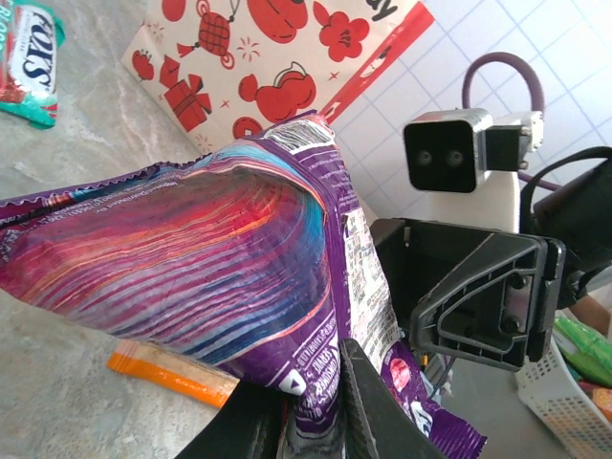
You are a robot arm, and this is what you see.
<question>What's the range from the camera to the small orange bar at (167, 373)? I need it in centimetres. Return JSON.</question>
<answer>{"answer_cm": 25.1}</answer>
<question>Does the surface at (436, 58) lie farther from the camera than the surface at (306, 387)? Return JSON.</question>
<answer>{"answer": true}</answer>
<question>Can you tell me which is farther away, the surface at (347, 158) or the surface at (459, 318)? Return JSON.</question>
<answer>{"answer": "surface at (347, 158)"}</answer>
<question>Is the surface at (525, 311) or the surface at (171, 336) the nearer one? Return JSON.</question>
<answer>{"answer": "surface at (171, 336)"}</answer>
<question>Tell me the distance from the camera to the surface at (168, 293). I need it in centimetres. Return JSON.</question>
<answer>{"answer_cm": 6.5}</answer>
